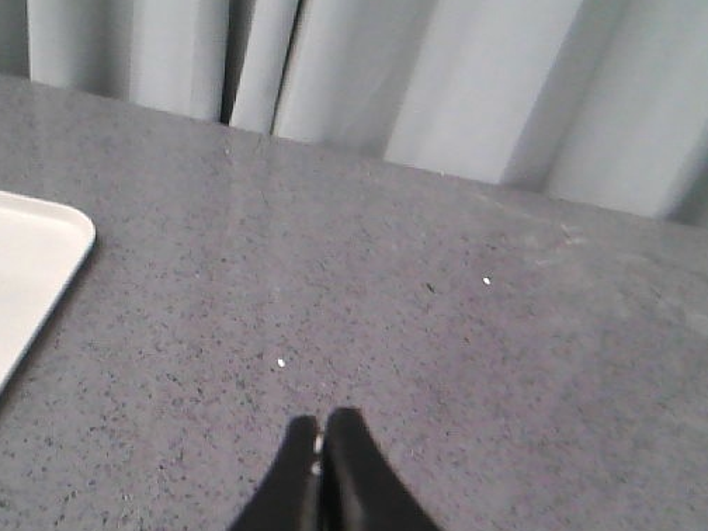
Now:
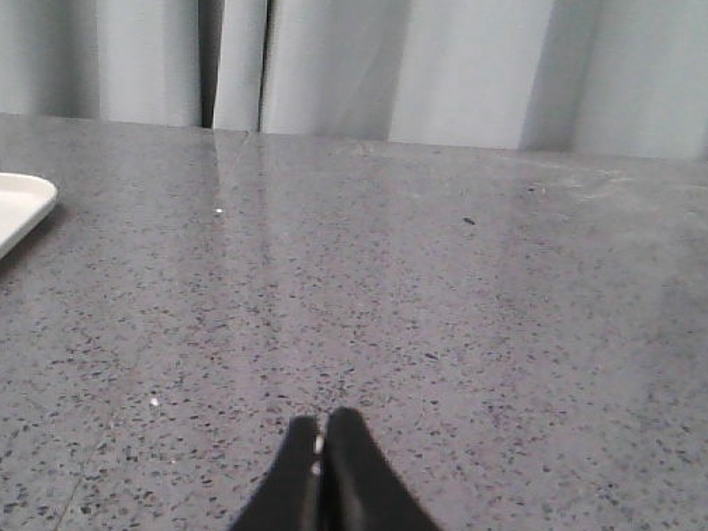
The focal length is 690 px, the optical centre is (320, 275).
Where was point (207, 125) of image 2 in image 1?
[226, 119]
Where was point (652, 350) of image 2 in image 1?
[528, 459]
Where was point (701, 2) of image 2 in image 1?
[689, 85]
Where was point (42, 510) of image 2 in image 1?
out of view
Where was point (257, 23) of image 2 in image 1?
[283, 44]
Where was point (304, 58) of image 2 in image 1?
[321, 80]
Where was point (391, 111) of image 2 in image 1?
[394, 128]
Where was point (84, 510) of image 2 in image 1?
out of view
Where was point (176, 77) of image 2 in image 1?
[203, 79]
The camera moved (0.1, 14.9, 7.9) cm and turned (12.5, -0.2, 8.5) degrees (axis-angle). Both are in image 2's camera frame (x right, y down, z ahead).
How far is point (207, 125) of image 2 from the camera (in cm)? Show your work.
Same point in image 1: (226, 119)
Lens distortion: small
Corrected for the turn = (226, 119) rotated by (-12.5, 0.2, -8.5) degrees = (220, 287)
Disparity in y = 287 − 125 = 162 px
Pixels from centre = 287 − 275 = 12 px
Depth = (focal length × move down − pixels from centre × move ahead) / disparity = (690 × 14.9 − 12 × 7.9) / 162 = (10281 − 94.8) / 162 = 10186.2 / 162 = 62.9 cm
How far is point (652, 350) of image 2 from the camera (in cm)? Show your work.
Same point in image 1: (528, 459)
Lens distortion: small
Corrected for the turn = (528, 459) rotated by (-12.5, 0.2, -8.5) degrees = (587, 595)
Disparity in y = 595 − 350 = 245 px
Pixels from centre = 595 − 275 = 320 px
Depth = (focal length × move down − pixels from centre × move ahead) / disparity = (690 × 14.9 − 320 × 7.9) / 245 = (10281 − 2528) / 245 = 7753 / 245 = 31.6 cm
